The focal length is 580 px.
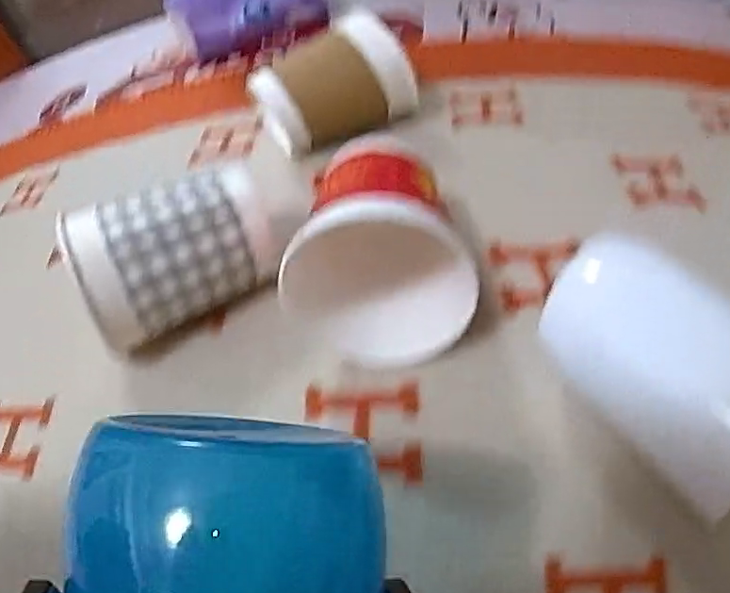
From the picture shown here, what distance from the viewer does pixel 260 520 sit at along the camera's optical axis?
88mm

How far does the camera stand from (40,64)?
686mm

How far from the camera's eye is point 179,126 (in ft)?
1.347

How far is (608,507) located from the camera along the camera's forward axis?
7.04 inches

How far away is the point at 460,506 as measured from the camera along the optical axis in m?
0.187

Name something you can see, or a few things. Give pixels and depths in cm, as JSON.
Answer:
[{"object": "purple packet", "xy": [247, 2], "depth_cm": 48.0}, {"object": "white cup", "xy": [675, 374], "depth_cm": 15.8}, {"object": "red cup", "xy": [379, 261], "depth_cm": 21.5}, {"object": "brown cup", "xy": [336, 82], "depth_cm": 31.5}, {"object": "grey checked cup", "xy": [176, 256], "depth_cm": 22.8}]

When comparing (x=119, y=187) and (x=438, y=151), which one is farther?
(x=119, y=187)

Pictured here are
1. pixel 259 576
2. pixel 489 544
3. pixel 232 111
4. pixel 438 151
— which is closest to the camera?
pixel 259 576

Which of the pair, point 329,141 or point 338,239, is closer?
point 338,239

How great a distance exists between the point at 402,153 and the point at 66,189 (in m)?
0.275

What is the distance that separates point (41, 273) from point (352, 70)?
22.5cm

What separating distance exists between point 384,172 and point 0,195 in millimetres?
365

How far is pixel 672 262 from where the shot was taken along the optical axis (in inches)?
7.13

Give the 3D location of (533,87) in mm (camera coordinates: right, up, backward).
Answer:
(121, 146, -368)

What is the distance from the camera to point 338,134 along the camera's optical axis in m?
0.340

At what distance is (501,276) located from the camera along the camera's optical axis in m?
0.256

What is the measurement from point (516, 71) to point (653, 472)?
11.74 inches

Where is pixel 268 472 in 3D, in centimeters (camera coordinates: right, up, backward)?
(-1.6, -3.0, -9.3)
